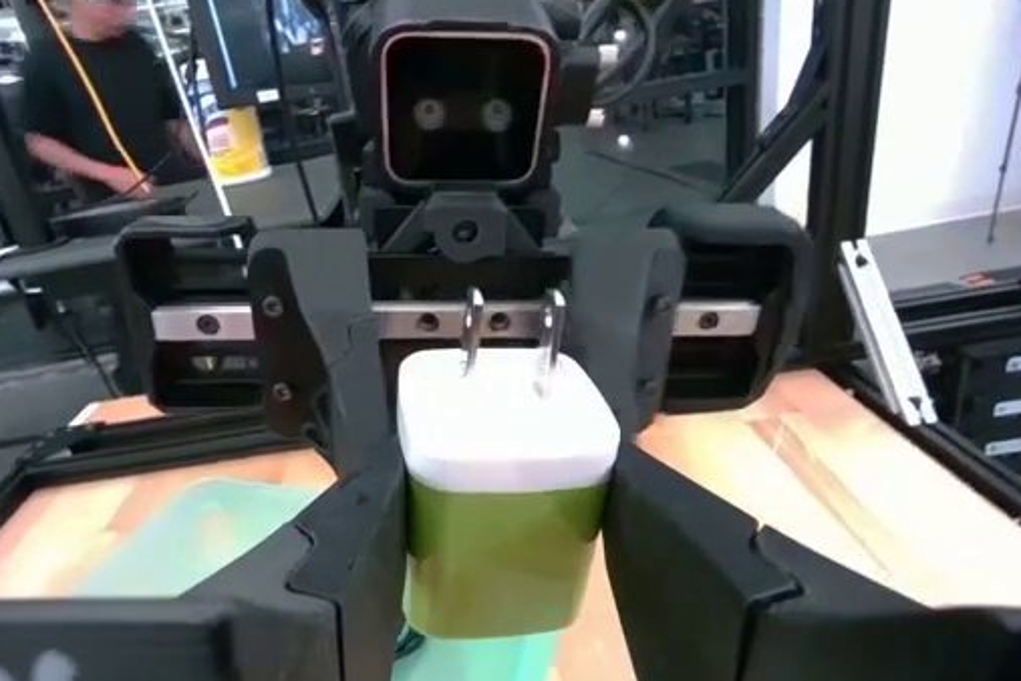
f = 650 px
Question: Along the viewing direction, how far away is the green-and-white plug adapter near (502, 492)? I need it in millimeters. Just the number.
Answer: 93

